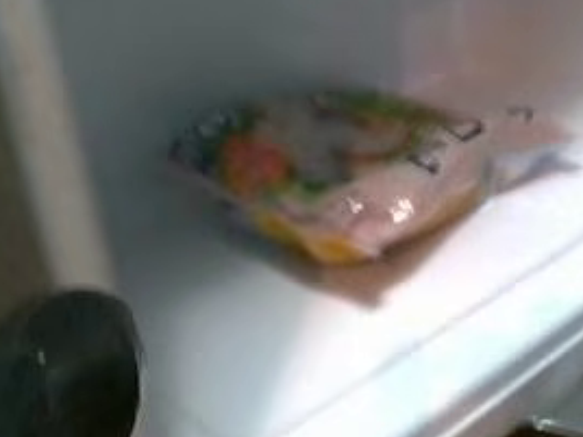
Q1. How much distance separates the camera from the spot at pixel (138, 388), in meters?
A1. roughly 0.098 metres

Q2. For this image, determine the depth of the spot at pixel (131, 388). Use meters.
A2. roughly 0.095 metres

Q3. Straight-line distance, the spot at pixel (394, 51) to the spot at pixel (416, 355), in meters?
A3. roughly 0.251 metres

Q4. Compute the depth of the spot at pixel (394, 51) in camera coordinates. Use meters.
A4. roughly 0.514 metres

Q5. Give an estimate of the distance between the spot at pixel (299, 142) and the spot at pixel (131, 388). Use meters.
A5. roughly 0.302 metres

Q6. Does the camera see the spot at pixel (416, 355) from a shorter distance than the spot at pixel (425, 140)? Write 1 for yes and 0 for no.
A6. 1

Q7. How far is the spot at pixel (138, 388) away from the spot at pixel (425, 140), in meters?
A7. roughly 0.308 metres

